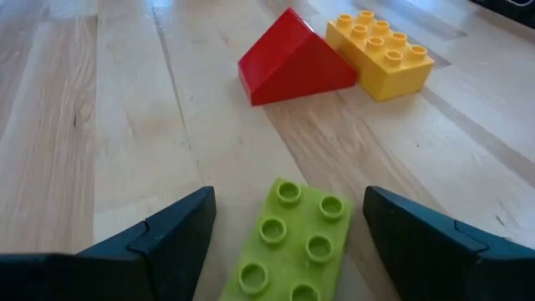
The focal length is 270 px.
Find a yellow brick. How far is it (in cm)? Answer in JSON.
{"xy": [393, 63], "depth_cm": 13.9}
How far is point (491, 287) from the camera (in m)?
0.054
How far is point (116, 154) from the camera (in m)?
0.127
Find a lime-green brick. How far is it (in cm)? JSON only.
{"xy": [285, 272], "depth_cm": 8.2}
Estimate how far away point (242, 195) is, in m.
0.114
